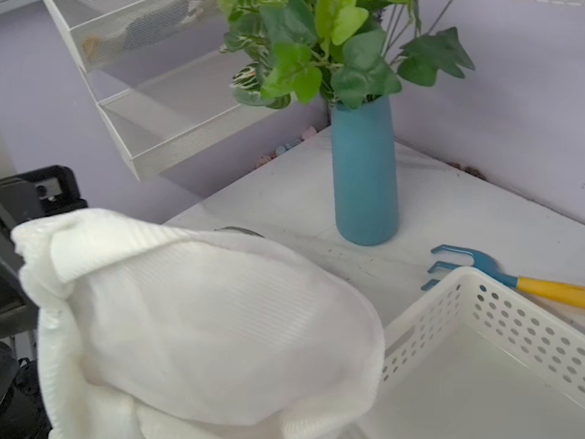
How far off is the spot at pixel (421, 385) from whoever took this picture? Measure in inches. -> 17.5 inches
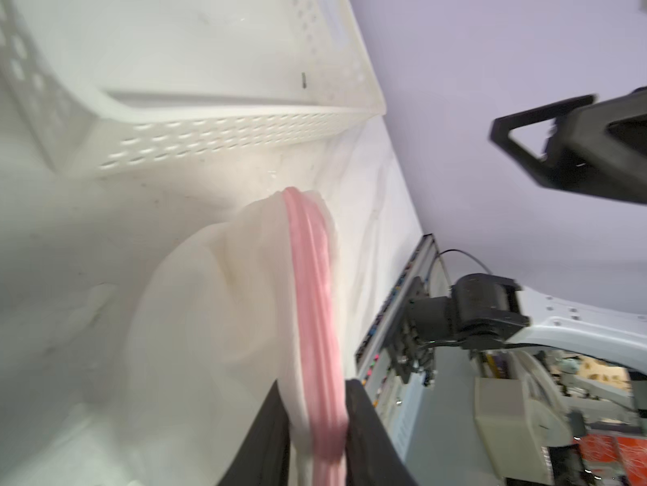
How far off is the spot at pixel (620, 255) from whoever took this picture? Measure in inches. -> 21.5 inches
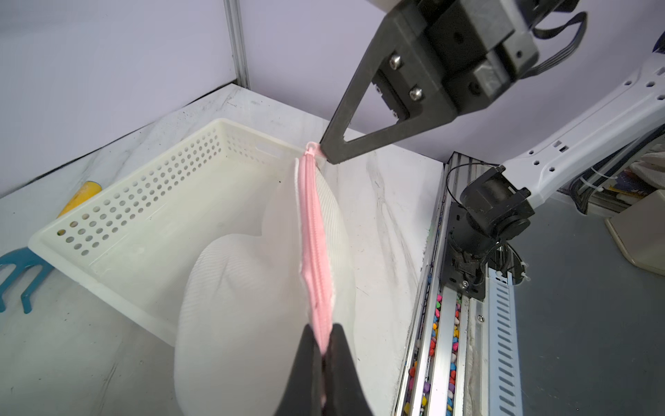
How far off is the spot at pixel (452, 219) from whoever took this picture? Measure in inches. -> 19.4 inches
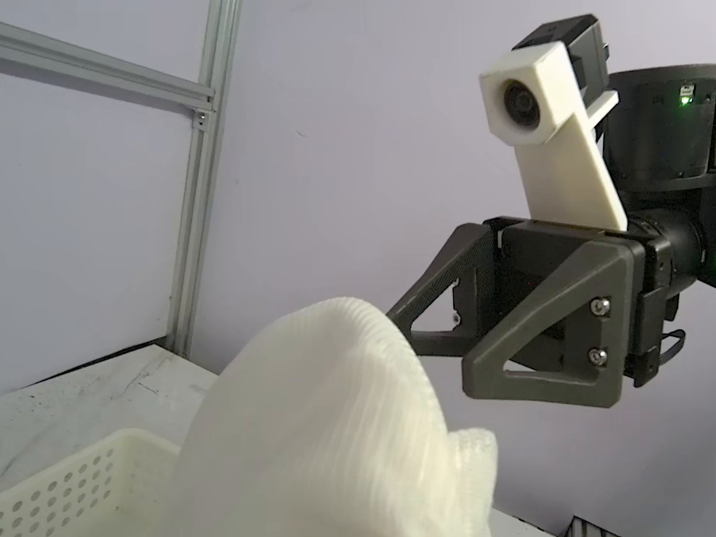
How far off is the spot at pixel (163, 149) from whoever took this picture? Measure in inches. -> 31.4 inches
